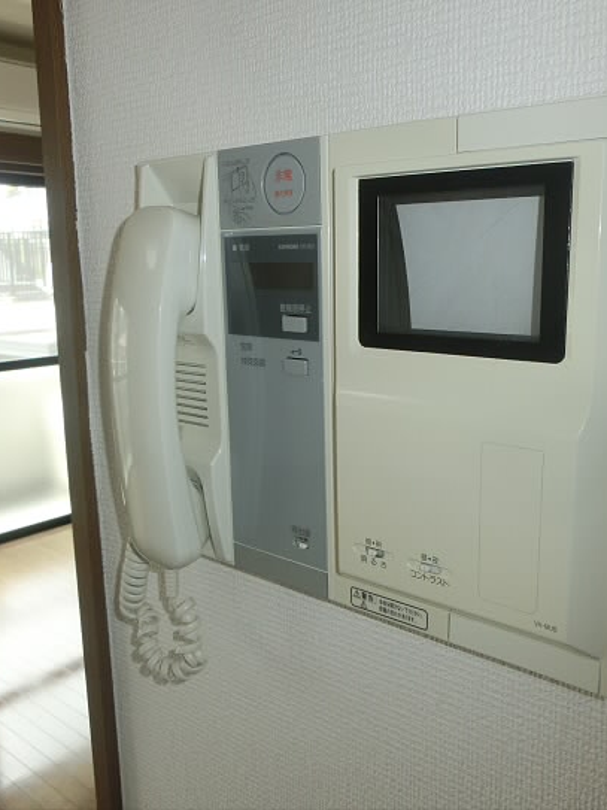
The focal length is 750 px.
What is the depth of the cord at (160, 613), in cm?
46.7
